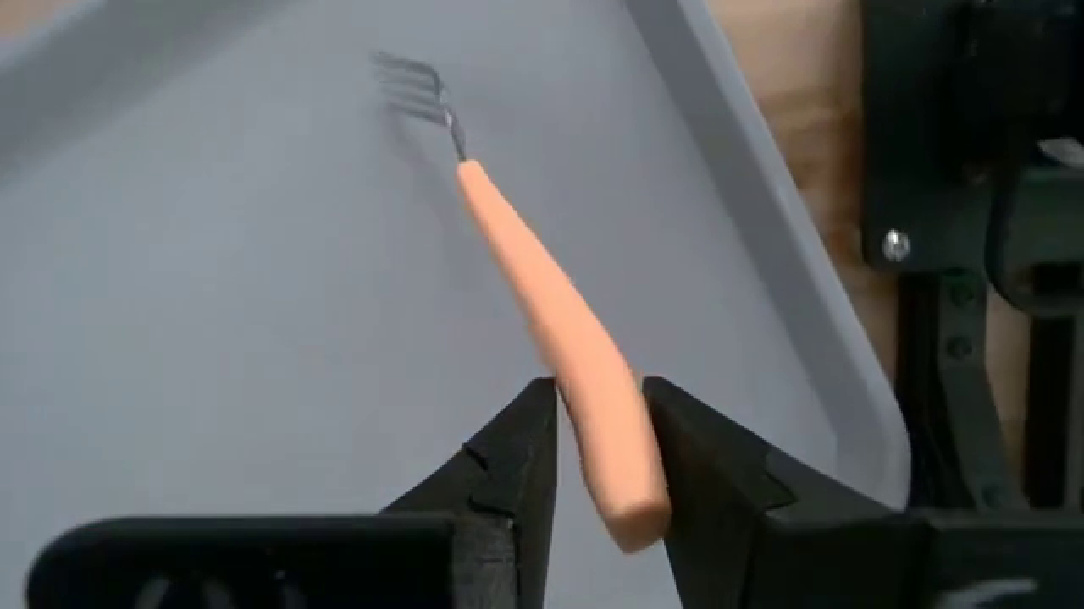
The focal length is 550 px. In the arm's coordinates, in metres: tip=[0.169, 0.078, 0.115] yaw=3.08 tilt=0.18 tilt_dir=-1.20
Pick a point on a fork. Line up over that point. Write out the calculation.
Fork: pixel (553, 313)
Where the gripper would land: (602, 400)
Gap right in the picture ~ -0.010 m
Gap up in the picture ~ 0.016 m
Picture right, in the arm's axes = (cos(yaw), sin(yaw)) = (cos(3.08), sin(3.08)) = (-0.998, 0.062)
Picture up, in the arm's axes = (-sin(yaw), cos(yaw)) = (-0.062, -0.998)
Move = gap right * picture right + gap up * picture up = -0.010 * (-0.998, 0.062) + 0.016 * (-0.062, -0.998) = (0.009, -0.017) m
Target = tip + move = (0.169, 0.078) + (0.009, -0.017) = (0.178, 0.061) m
Length of the move = sqrt(0.009**2 + (-0.017)**2) = 0.019 m
Lined up to begin with (within 0.02 m)? 0.019 < 0.02, so yes
